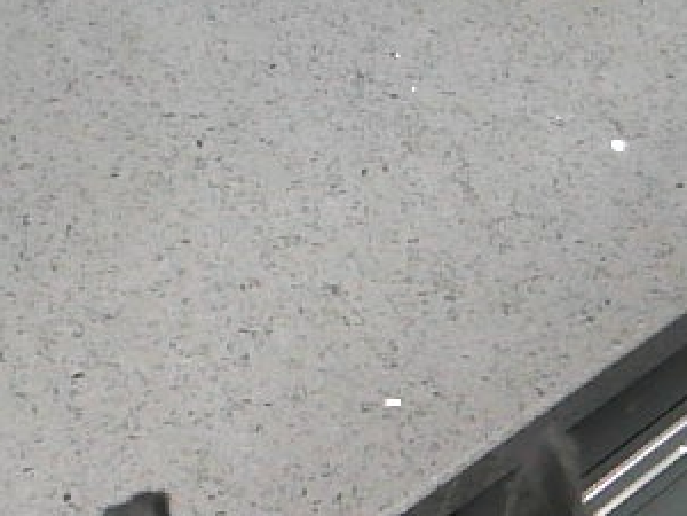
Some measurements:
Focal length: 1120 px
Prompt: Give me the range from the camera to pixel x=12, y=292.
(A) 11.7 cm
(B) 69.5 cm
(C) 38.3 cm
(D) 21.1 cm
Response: (C) 38.3 cm

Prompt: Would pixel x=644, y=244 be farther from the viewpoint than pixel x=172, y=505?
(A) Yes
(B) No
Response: (A) Yes

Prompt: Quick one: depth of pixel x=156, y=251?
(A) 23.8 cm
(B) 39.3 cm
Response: (B) 39.3 cm

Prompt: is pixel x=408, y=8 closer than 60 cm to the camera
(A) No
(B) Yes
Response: (B) Yes

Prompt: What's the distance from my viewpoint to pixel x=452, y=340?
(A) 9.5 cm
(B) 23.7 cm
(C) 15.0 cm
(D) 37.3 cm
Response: (D) 37.3 cm

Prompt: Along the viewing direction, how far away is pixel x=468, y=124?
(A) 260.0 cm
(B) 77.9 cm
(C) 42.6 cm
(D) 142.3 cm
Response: (C) 42.6 cm

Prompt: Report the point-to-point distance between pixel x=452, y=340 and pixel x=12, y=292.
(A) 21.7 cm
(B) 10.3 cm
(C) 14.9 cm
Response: (C) 14.9 cm

